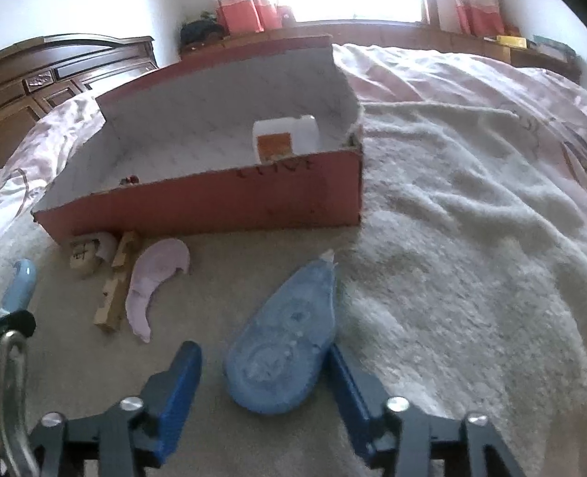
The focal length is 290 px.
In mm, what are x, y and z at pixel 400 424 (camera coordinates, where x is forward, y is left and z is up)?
(63, -32, -50)

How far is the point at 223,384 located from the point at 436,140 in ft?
0.83

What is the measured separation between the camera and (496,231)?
0.475 ft

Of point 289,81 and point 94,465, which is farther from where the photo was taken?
point 289,81

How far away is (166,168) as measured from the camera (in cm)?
25.6

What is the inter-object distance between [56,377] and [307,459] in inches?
6.39

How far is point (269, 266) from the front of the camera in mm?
158

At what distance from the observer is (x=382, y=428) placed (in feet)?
0.21

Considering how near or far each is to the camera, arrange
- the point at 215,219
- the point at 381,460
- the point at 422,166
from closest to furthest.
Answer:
1. the point at 381,460
2. the point at 215,219
3. the point at 422,166

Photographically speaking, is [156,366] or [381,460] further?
[156,366]

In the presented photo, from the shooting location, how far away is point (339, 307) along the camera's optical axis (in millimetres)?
135

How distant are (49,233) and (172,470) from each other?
23.6 centimetres

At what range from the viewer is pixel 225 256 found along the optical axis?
0.17 metres

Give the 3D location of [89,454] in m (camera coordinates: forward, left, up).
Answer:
(0.047, 0.057, -0.060)

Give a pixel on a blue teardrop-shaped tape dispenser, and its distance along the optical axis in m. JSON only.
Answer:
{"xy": [285, 345], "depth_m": 0.107}

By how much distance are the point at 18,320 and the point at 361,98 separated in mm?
404

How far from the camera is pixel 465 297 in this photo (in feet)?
0.42

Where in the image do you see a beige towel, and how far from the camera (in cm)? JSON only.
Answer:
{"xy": [460, 282], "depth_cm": 13.4}

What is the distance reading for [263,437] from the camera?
0.10m
